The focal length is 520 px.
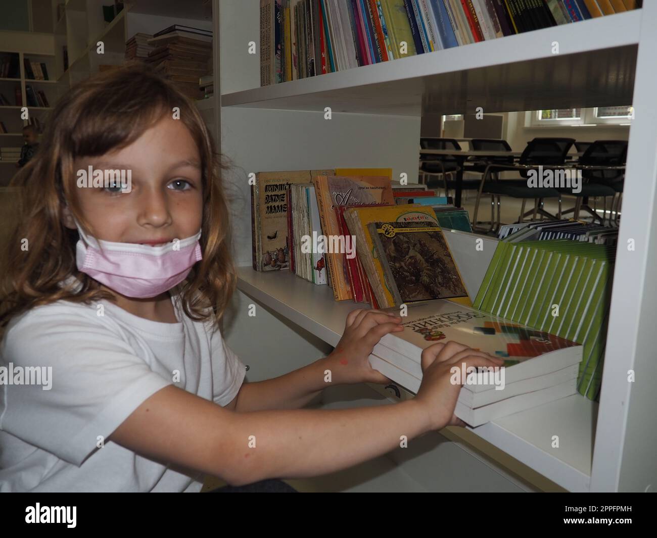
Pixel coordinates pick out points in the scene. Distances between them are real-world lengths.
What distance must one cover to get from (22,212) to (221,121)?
58cm

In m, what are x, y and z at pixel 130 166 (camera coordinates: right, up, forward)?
(-0.29, 0.15, 0.74)

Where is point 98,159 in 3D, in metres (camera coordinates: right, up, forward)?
(-0.33, 0.16, 0.75)

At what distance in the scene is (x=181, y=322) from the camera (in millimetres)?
941

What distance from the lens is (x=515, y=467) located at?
4.27 feet

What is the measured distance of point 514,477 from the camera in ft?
4.16

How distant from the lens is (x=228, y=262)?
115 centimetres

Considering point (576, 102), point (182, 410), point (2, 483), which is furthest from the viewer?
point (576, 102)

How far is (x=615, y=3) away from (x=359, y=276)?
0.62 m

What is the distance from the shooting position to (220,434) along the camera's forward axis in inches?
23.9

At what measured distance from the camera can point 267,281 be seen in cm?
127

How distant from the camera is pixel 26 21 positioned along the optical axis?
24.3 ft

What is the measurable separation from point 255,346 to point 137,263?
2.45ft

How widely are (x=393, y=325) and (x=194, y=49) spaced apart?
1375 mm

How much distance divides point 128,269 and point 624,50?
2.18 feet

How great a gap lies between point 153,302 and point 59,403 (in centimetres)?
30

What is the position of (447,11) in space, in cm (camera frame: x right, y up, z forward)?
(20, 43, 86)

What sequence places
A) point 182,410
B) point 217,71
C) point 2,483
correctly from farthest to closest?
point 217,71 → point 2,483 → point 182,410

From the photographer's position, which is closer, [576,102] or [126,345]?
[126,345]

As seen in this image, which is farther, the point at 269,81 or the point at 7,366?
the point at 269,81

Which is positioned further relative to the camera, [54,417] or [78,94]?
[78,94]

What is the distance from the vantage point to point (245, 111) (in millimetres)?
1333
